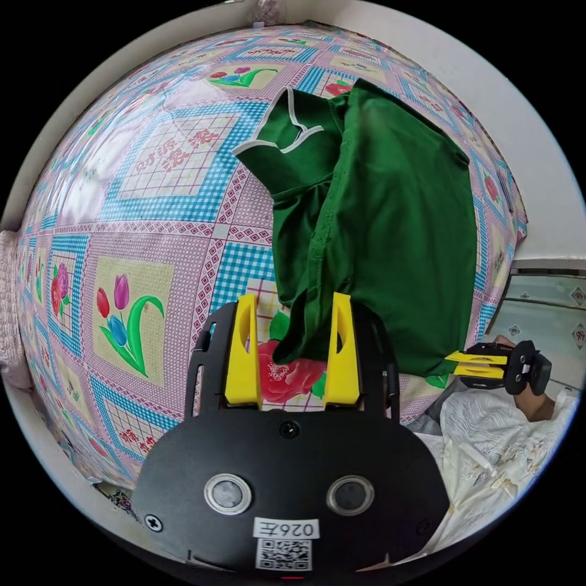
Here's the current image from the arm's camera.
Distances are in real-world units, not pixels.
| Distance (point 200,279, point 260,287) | 7 centimeters |
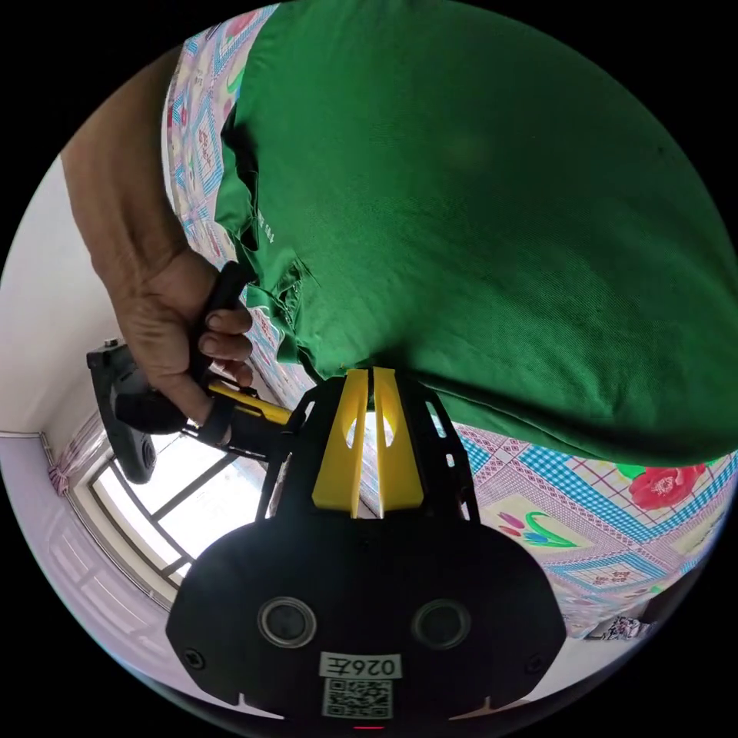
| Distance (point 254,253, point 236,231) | 5 centimeters |
